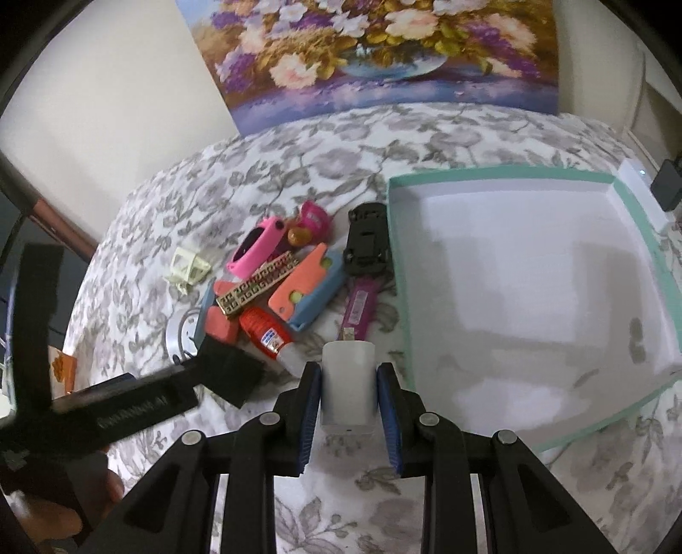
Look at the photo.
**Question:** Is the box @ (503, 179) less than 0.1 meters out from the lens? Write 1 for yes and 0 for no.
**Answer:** 0

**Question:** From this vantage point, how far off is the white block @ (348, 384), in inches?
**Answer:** Approx. 4.3 inches.

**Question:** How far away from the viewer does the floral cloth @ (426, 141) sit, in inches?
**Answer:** Approx. 10.7 inches.

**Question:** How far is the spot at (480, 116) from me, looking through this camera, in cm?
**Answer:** Approx. 27.6 centimeters.

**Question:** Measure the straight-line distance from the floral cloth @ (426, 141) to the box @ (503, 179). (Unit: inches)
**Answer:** Approx. 4.7 inches.

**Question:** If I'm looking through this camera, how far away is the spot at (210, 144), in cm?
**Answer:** Approx. 45.6 centimeters.

